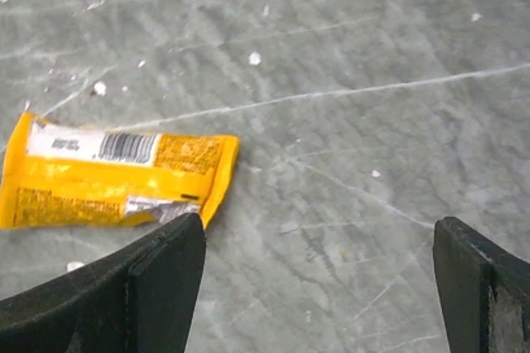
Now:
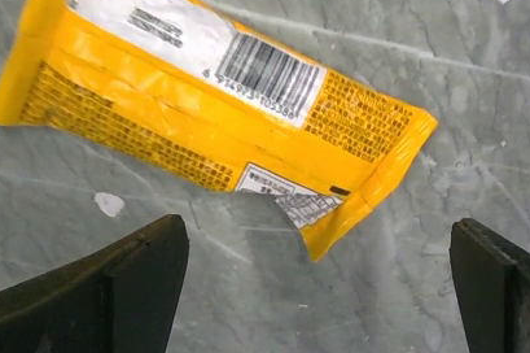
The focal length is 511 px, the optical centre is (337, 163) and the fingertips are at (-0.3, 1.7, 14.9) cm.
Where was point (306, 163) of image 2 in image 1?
[161, 185]
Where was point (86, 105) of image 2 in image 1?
[40, 199]
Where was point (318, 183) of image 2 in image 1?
[172, 194]
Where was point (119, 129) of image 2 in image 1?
[58, 205]
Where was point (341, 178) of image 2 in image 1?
[187, 188]
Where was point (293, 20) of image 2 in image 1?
[146, 121]
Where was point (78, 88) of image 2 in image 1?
[35, 191]
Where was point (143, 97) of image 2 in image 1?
[66, 182]
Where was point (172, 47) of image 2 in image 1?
[75, 151]
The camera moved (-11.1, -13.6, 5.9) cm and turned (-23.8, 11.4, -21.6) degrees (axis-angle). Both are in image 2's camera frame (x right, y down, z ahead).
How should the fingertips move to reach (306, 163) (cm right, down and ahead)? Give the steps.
Same point in image 1: (161, 185)
Lens distortion: small
With the camera's turn undone = (161, 185) rotated by (23.8, -11.4, 21.6) degrees = (62, -148)
Parallax in y = -148 − 163 = -311 px
Pixels from centre = -148 − 163 = -311 px
Depth = (focal length × move down − pixels from centre × move ahead) / parallax = (511 × (-13.6) − (-311) × 5.9) / (-311) = (-6949.6 − (-1834.9)) / (-311) = -5114.7 / (-311) = 16.4 cm
Right of the camera = (x − centre x) × depth / focal length = (306 − 337) × 16.4 / 511 = -1.0 cm
Down from the camera = (y − centre y) × depth / focal length = (163 − 163) × 16.4 / 511 = 0.0 cm
Offset = (right, down, depth) − fingertips = (-1.0, 0.0, 16.4) − (-0.3, 1.7, 14.9) = (-0.7, -1.7, 1.5) cm
If I closed now, would that point be between the fingertips? no
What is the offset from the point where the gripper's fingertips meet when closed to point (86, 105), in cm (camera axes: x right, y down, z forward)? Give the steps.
Same point in image 1: (40, 199)
Lens distortion: small
With the camera's turn undone = (40, 199) rotated by (23.8, -11.4, 21.6) degrees = (-108, -203)
Parallax in y = -203 − 105 = -308 px
Pixels from centre = -203 − 163 = -366 px
Depth = (focal length × move down − pixels from centre × move ahead) / parallax = (511 × (-13.6) − (-366) × 5.9) / (-308) = (-6949.6 − (-2159.4)) / (-308) = -4790.2 / (-308) = 15.6 cm
Right of the camera = (x − centre x) × depth / focal length = (86 − 337) × 15.6 / 511 = -7.7 cm
Down from the camera = (y − centre y) × depth / focal length = (105 − 163) × 15.6 / 511 = -1.8 cm
Offset = (right, down, depth) − fingertips = (-7.7, -1.8, 15.6) − (-0.3, 1.7, 14.9) = (-7.4, -3.5, 0.7) cm
If I closed now, would that point be between the fingertips? no
